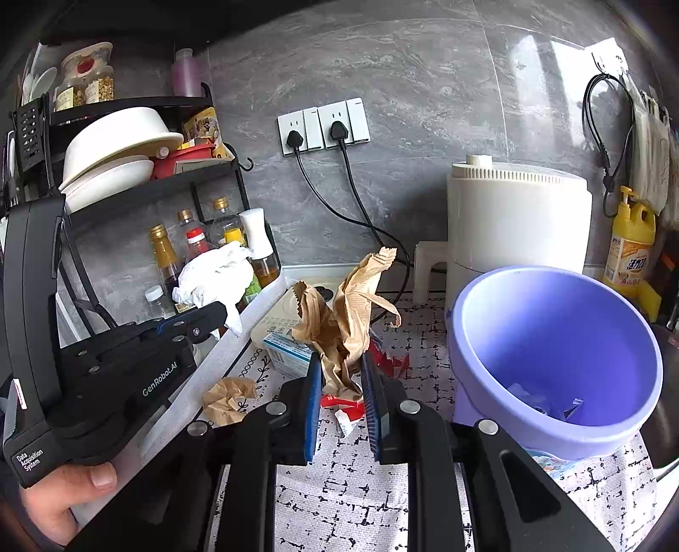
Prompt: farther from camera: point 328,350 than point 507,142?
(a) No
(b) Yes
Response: a

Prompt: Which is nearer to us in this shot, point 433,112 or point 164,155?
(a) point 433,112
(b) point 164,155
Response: b

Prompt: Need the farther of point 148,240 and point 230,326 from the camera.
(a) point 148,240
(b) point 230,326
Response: a

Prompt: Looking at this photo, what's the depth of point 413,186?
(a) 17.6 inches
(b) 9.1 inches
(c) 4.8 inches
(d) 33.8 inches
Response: a

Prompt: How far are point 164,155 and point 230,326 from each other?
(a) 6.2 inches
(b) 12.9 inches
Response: b

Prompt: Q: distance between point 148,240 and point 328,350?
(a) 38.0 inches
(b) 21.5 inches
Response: b

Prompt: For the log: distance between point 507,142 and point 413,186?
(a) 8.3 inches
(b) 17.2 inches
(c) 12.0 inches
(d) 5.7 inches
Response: a

